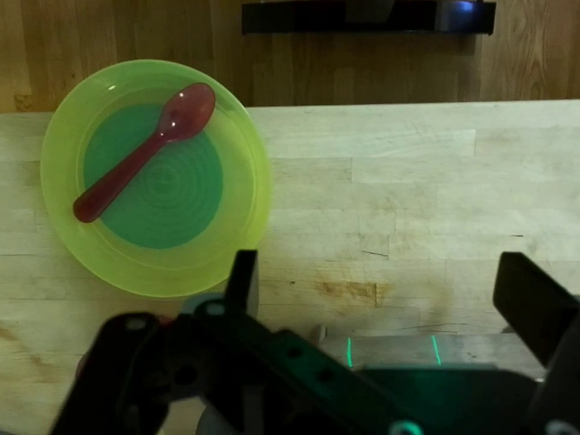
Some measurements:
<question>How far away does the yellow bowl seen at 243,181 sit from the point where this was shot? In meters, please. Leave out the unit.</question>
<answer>0.359</answer>
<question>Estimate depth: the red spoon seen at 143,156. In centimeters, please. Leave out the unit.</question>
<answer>35.8</answer>
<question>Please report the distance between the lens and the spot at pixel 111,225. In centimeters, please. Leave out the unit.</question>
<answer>37.5</answer>
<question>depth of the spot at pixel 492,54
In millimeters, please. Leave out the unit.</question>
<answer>1179</answer>
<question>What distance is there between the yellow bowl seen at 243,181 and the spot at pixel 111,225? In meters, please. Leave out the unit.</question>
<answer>0.120</answer>
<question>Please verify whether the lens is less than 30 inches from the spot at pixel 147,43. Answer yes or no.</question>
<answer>No</answer>
